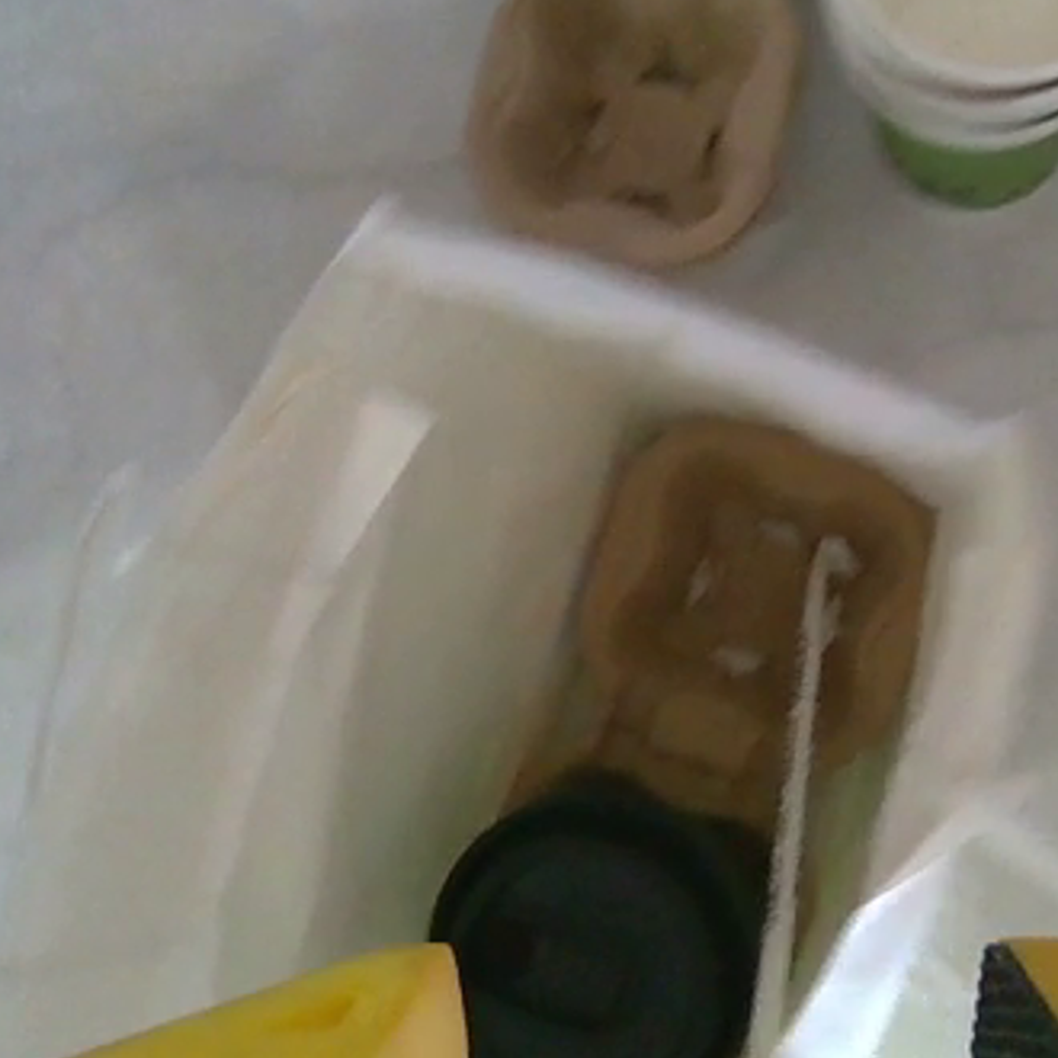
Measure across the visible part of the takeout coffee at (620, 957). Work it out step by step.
Physical span ~ 8.5 cm
Endpoints: (430, 929), (753, 977)
Span in pixels = sqrt((753 - 430)**2 + (977 - 929)**2) = 327 px
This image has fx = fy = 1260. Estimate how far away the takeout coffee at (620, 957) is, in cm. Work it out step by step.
Distance from the camera = focal length * physical span / span in pixels = 1260 * 8.5 / 327 = 32.8 cm
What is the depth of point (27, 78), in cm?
50.9
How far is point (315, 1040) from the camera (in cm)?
7.4
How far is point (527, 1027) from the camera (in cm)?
32.0
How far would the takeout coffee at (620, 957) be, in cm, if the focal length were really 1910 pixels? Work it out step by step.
Distance from the camera = focal length * physical span / span in pixels = 1910 * 8.5 / 327 = 49.6 cm
